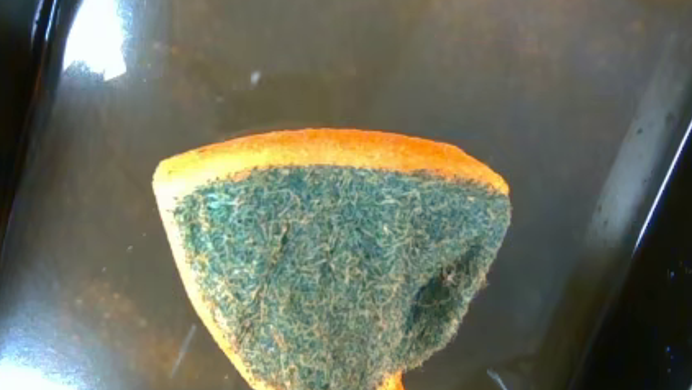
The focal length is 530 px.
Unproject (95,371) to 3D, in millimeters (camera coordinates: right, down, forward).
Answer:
(-73, 51, 149)

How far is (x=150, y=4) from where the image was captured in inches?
5.42

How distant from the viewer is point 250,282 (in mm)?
79

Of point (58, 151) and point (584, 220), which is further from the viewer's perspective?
point (584, 220)

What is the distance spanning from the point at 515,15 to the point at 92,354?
0.152 m

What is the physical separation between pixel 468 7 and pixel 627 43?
4.7cm

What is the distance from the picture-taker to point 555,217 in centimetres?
15.9

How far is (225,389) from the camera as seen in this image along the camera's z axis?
15.5 cm

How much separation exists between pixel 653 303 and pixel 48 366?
17.4 centimetres

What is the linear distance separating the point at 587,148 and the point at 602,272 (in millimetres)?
39

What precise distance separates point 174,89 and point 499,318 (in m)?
0.115

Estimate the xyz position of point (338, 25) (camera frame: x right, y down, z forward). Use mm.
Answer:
(-2, -45, 144)

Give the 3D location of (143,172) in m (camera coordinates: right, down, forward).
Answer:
(-0.055, -0.006, 0.143)

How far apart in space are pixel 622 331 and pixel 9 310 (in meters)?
0.177

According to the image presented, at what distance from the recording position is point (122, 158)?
5.60 inches

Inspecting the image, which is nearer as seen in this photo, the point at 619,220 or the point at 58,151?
the point at 58,151

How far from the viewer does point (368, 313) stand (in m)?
0.080

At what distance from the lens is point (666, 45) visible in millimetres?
155

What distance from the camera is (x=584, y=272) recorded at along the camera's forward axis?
16.2 centimetres

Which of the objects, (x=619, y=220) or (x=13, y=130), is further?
(x=619, y=220)

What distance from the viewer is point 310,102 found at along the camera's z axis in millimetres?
146
